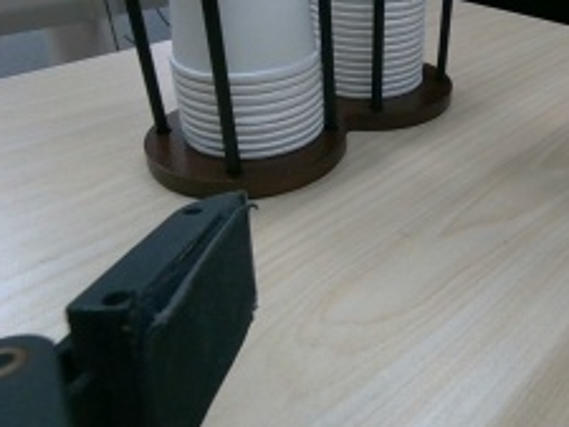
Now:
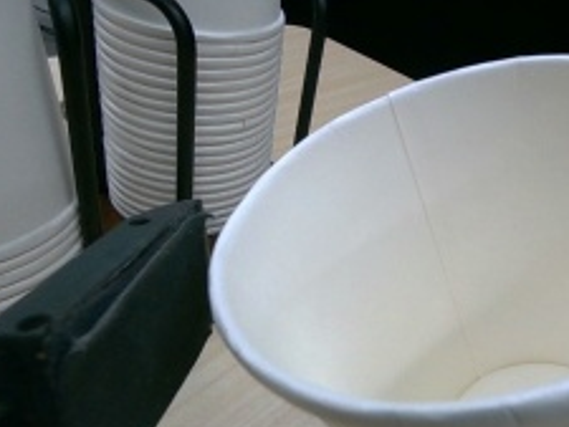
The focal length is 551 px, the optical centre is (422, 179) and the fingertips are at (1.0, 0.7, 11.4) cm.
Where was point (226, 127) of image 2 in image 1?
[400, 4]
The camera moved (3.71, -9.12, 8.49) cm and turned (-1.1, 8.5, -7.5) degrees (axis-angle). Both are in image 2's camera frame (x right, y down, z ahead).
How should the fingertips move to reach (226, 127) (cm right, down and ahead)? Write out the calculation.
Match in image 1: (400, 4)
Lens distortion: small
With the camera's turn undone = (400, 4) rotated by (1.1, -8.5, 7.5) degrees = (341, -17)
Parallax in y = -17 - 127 = -144 px
Pixels from centre = -17 - 179 = -196 px
Depth = (focal length * move down - pixels from centre * move ahead) / parallax = (551 * (-9.12) - (-196) * 8.49) / (-144) = (-5025.12 - (-1664.04)) / (-144) = -3361.08 / (-144) = 23.3 cm
Right of the camera = (x - centre x) * depth / focal length = (226 - 422) * 23.3 / 551 = -8.3 cm
Down from the camera = (y - centre y) * depth / focal length = (127 - 179) * 23.3 / 551 = -2.2 cm
Offset = (right, down, depth) - fingertips = (-8.3, -2.2, 23.3) - (1.0, 0.7, 11.4) = (-9.3, -2.9, 11.9) cm
Would the fingertips close on that exact spot? no
